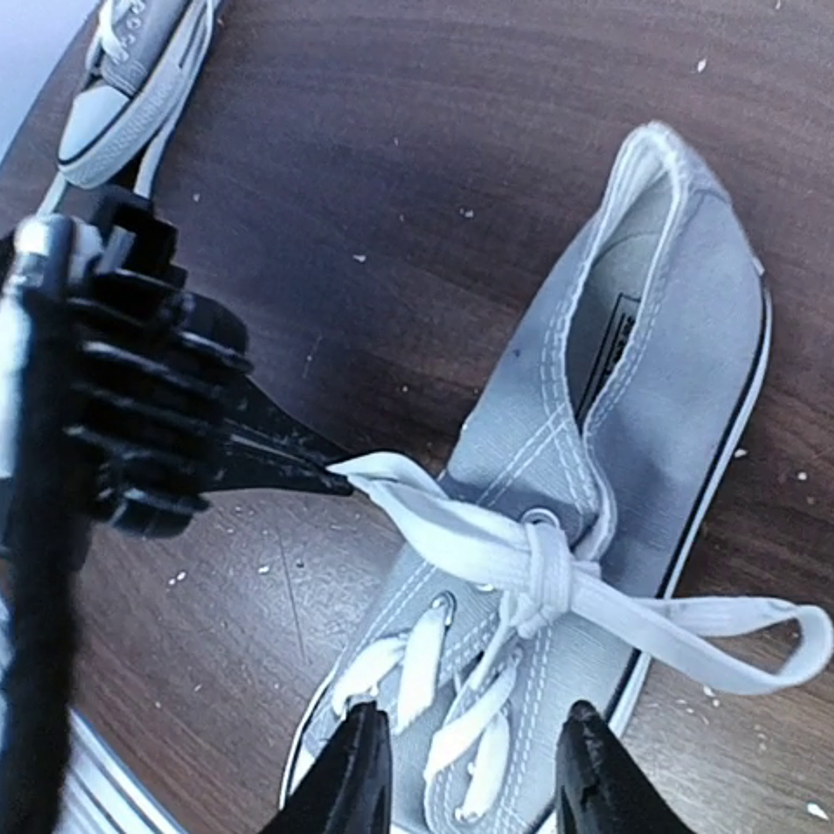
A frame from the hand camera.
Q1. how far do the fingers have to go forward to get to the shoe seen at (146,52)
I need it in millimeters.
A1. 279 mm

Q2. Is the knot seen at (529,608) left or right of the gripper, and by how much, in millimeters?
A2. Right by 13 mm

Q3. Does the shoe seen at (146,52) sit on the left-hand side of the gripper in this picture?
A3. Yes

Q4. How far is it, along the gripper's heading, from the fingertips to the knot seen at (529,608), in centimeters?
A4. 3.4 cm

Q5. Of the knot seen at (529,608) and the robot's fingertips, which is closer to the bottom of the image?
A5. The robot's fingertips

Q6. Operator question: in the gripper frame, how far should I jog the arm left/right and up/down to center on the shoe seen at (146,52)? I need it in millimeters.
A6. Left by 195 mm / up by 177 mm

